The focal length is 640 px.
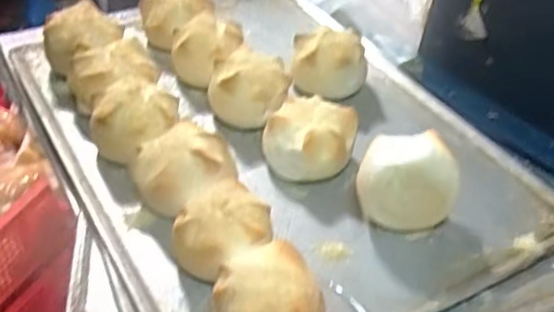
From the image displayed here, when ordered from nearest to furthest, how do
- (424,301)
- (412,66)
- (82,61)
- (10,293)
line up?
(424,301), (82,61), (412,66), (10,293)

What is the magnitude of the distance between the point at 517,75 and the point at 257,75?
0.778 feet

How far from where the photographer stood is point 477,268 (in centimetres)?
45.9

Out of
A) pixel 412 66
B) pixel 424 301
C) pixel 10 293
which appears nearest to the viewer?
pixel 424 301

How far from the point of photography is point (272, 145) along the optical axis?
51.4 cm

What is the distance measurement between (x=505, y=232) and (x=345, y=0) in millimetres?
335

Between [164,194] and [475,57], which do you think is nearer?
[164,194]

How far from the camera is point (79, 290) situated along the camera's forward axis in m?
0.433

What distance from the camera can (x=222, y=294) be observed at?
0.382 m

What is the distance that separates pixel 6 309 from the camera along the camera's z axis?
1042 mm

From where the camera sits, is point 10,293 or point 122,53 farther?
point 10,293

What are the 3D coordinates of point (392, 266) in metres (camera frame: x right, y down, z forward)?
(0.082, 0.079, 0.458)

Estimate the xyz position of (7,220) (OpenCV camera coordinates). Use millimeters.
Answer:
(-421, 100, 997)

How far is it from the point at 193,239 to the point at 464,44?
33.7 cm

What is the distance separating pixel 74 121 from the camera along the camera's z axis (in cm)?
56.1

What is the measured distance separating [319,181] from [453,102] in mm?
185

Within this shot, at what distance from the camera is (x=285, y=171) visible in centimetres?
50.9

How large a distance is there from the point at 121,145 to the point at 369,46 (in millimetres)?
303

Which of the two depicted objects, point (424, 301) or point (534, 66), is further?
point (534, 66)

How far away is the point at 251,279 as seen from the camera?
1.244 ft

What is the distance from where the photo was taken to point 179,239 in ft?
1.388

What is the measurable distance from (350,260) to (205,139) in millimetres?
138

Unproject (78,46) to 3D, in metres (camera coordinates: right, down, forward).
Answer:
(-0.174, -0.096, 0.561)
